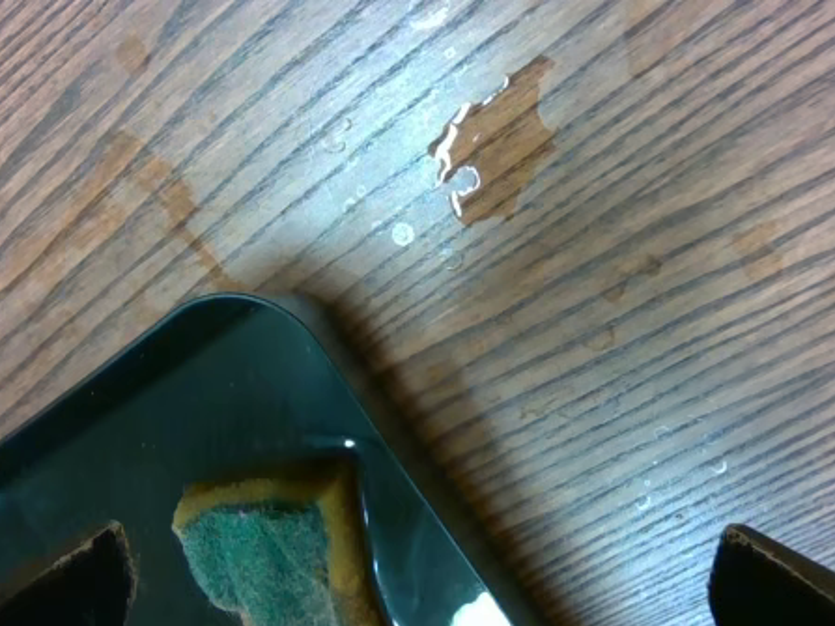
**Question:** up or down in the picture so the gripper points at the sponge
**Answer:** Down.

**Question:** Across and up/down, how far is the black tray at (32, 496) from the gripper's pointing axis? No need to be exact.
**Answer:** Left by 14 cm, down by 7 cm.

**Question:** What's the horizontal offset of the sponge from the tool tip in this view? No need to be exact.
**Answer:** Left by 5 cm.

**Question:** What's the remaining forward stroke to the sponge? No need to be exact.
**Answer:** ~6 cm.

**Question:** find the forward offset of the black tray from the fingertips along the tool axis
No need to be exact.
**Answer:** ~10 cm.

